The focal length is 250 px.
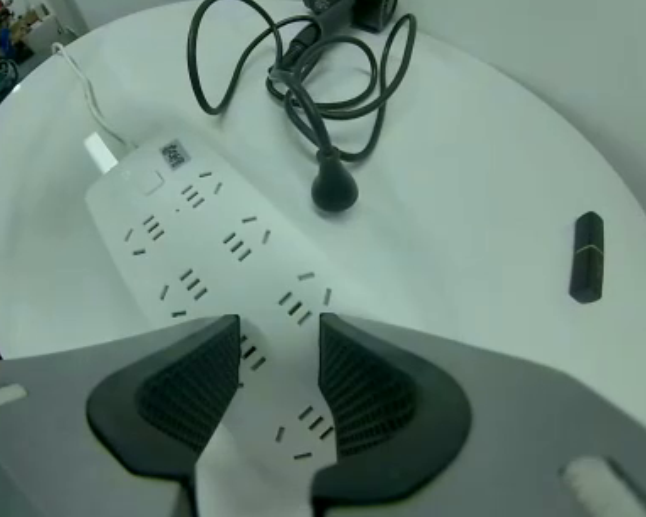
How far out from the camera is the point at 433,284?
0.525ft

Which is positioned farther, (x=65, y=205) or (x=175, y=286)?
(x=65, y=205)

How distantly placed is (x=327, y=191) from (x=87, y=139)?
24.1cm

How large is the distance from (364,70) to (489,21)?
7.17 inches

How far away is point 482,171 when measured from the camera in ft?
0.621

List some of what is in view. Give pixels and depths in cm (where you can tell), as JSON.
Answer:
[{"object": "power strip", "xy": [176, 217], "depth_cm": 12.2}, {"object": "small black stick", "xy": [587, 257]}, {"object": "cord", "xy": [298, 83]}]

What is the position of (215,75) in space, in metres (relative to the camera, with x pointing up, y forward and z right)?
(0.184, 0.199, -0.106)

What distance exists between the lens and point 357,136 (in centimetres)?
18.7

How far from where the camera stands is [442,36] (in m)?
0.244

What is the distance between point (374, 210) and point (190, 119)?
0.570 feet

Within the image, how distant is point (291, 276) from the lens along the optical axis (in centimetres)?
12.6

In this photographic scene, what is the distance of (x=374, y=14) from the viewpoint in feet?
0.698

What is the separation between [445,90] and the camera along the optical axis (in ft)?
0.706

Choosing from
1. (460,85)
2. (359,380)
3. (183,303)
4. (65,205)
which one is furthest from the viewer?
(460,85)

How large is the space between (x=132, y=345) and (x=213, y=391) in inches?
1.67

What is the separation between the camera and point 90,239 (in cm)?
14.3

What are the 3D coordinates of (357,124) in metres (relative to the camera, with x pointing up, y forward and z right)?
(0.108, 0.191, 0.032)

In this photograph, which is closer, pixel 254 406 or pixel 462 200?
pixel 254 406
